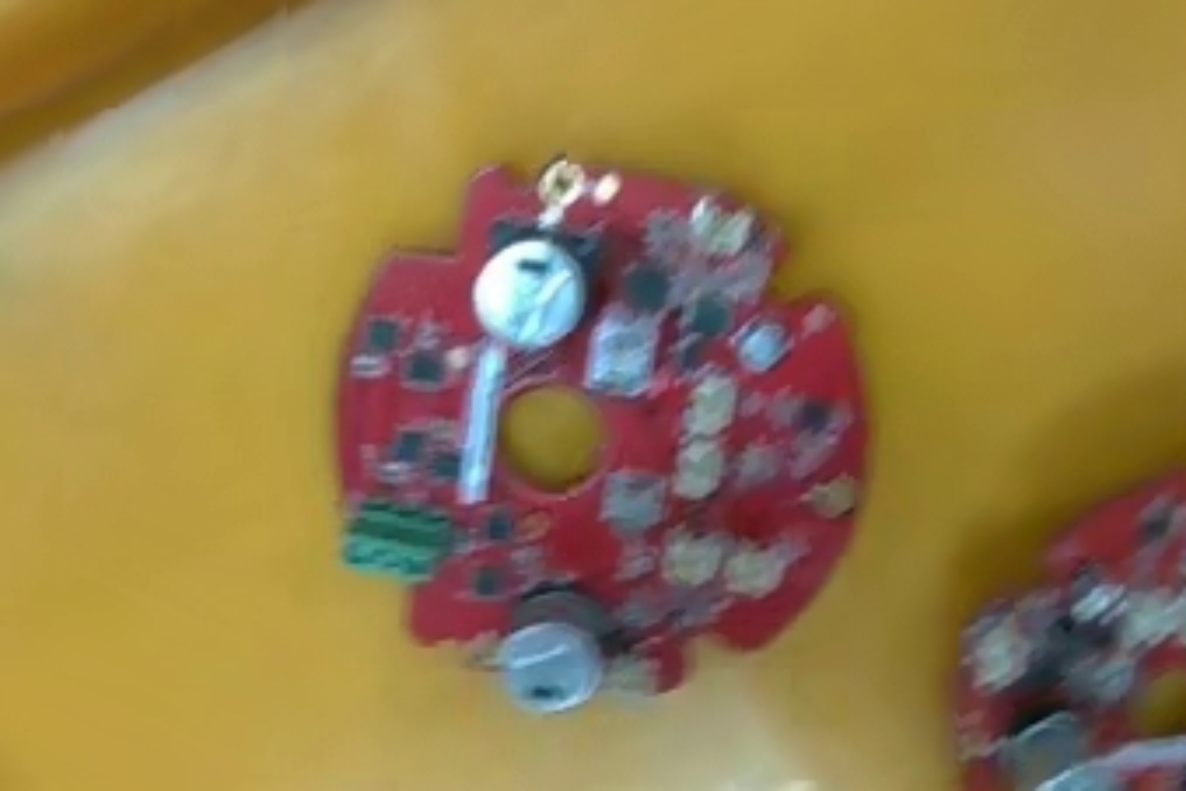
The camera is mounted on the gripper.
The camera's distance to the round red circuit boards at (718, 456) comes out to 23.0 cm.
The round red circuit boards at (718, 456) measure 9.0 cm across.
